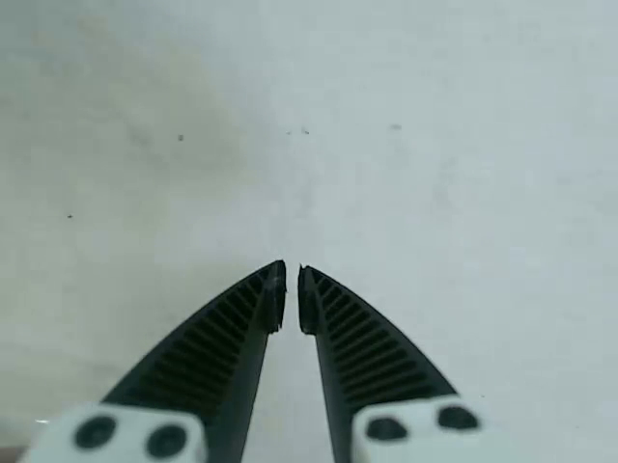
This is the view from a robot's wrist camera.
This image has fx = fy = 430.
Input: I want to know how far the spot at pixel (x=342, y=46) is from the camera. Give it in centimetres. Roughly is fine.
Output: 14 cm
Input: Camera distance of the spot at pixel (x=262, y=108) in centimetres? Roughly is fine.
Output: 15 cm
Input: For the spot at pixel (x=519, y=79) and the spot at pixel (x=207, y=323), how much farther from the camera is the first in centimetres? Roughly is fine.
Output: 4 cm
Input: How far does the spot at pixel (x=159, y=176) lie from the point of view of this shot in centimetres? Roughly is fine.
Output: 16 cm
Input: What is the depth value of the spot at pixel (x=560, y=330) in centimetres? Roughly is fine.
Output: 19 cm
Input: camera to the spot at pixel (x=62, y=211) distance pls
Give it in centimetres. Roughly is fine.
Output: 16 cm
